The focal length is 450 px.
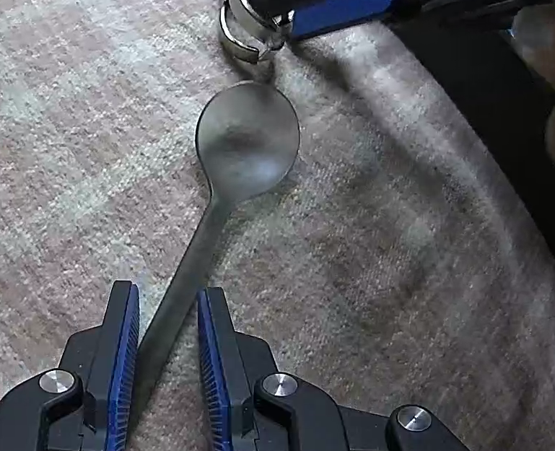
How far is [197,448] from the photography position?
4.95 inches

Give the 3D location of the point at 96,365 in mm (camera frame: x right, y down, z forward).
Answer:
(-35, 29, 82)

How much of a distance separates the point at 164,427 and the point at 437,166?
0.523 ft

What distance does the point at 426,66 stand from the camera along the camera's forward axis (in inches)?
8.65

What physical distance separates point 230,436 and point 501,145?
0.20m

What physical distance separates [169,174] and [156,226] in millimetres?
19

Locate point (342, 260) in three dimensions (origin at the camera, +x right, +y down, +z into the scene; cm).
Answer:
(2.4, 1.3, 16.4)

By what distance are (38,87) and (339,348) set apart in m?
0.14

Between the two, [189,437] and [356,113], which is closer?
[189,437]

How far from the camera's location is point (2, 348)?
11.0 cm

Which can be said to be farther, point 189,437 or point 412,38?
point 412,38

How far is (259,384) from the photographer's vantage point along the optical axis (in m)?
0.08

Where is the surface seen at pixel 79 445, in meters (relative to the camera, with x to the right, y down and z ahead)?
(-0.031, 0.039, 0.063)

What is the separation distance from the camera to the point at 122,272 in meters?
0.13

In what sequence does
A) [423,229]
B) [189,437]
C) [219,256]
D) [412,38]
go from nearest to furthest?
[189,437] < [219,256] < [423,229] < [412,38]

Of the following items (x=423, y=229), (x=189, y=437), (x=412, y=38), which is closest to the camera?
(x=189, y=437)

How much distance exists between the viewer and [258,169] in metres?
0.16

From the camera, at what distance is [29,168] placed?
128mm

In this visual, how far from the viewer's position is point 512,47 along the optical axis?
0.590 ft

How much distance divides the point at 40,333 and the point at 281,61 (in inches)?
5.63

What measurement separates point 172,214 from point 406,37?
16.2 centimetres

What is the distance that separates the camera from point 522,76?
0.606 ft

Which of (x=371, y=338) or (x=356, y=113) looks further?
(x=356, y=113)
